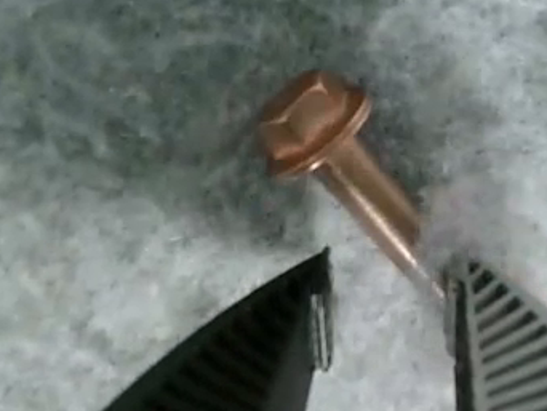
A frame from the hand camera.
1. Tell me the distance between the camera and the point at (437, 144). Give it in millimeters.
The distance between the lens and the point at (437, 144) is 126 millimeters.
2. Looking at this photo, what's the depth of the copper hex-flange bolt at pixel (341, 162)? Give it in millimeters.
The distance from the camera to the copper hex-flange bolt at pixel (341, 162) is 122 millimeters.
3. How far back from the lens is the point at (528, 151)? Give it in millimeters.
In this image, the depth of the point at (528, 151) is roughly 128 millimeters.
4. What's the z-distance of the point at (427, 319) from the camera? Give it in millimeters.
The point at (427, 319) appears at a camera distance of 139 millimeters.
